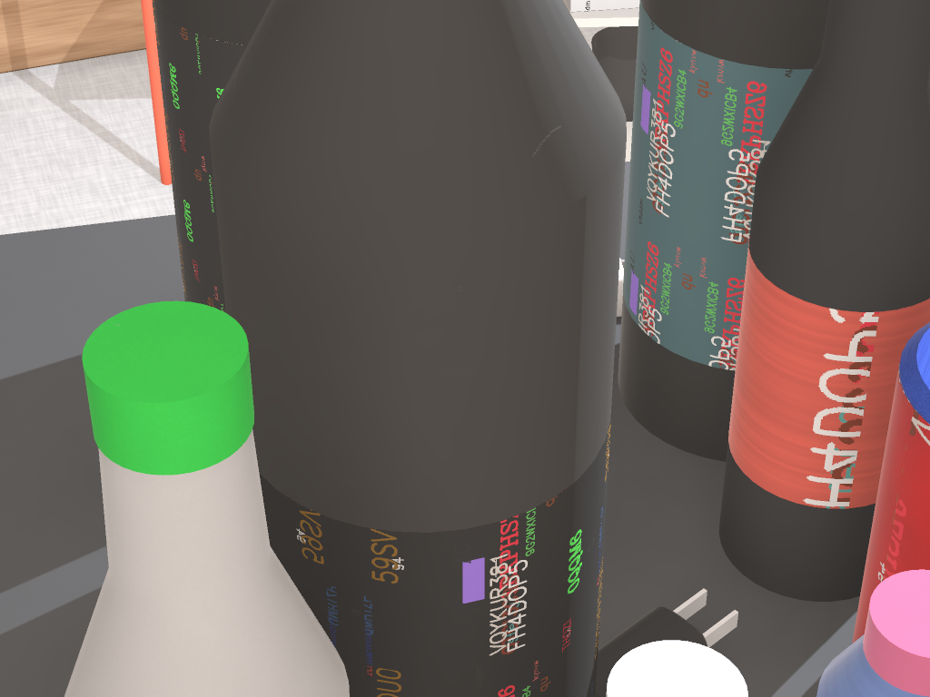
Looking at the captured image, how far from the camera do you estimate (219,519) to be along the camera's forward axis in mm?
375

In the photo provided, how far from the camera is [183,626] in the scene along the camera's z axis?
1.268 ft

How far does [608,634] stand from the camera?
62.7 centimetres

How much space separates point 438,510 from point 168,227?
15.51 inches

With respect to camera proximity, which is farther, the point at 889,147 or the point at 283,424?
the point at 889,147

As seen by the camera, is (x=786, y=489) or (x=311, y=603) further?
(x=786, y=489)

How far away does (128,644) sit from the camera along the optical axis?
39.2 centimetres

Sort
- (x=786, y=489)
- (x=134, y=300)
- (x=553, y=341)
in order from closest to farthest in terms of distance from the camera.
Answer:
(x=553, y=341), (x=786, y=489), (x=134, y=300)

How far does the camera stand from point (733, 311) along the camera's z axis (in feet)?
2.138

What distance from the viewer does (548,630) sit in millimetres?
472

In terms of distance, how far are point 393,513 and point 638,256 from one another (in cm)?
25.6

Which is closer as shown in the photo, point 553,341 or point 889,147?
point 553,341

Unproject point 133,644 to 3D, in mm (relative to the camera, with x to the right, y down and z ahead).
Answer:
(-64, 58, 391)

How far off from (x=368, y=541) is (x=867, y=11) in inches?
7.93

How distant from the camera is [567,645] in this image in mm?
483

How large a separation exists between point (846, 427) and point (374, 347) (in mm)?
228

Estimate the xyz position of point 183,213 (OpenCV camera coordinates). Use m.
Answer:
(-0.094, -0.045, 0.669)

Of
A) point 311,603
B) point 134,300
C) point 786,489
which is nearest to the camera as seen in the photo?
point 311,603

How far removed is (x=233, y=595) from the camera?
1.269 feet

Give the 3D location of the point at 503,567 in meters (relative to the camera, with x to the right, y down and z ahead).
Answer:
(0.009, 0.049, 0.450)

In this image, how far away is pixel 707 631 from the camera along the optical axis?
611 mm

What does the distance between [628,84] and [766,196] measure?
6.480ft
